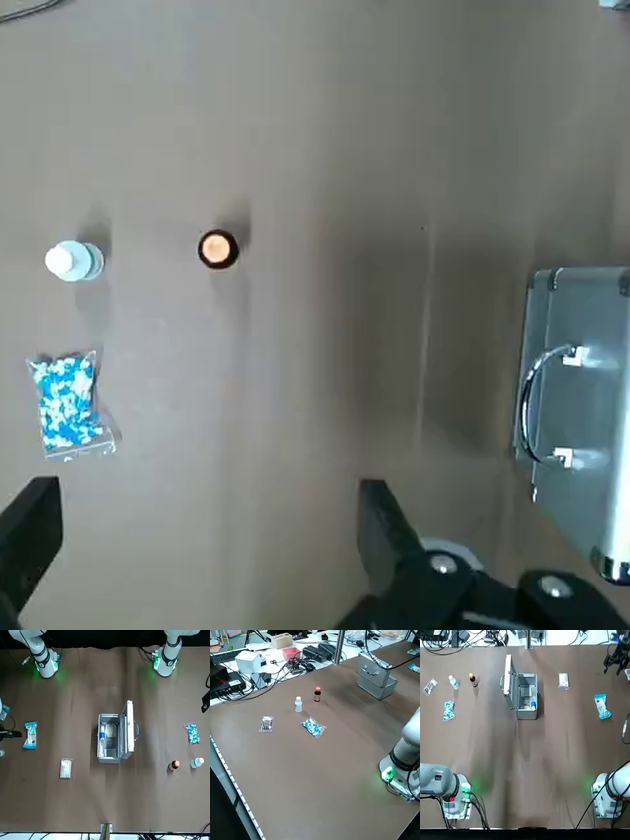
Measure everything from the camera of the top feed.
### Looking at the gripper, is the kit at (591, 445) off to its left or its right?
Right.

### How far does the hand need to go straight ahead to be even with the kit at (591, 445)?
About 27.9 cm, forward only.

